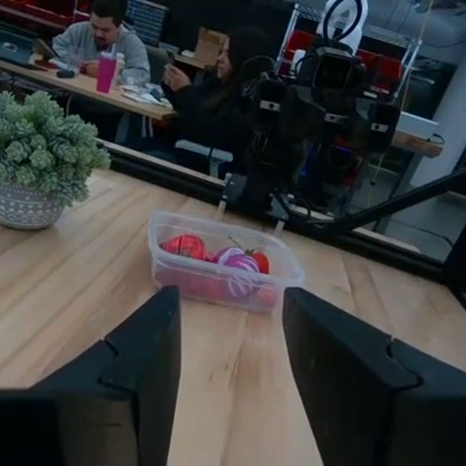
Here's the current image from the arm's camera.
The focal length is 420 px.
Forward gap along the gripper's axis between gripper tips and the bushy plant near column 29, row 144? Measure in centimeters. 33.6 cm
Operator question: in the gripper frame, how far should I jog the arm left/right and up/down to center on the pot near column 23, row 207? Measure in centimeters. 19.6 cm to the left, then 6.9 cm down
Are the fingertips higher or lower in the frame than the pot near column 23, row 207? lower
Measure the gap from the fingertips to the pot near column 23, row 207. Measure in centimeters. 39.7 cm
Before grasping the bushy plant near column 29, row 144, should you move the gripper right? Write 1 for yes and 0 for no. 0
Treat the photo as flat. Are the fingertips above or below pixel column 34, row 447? above
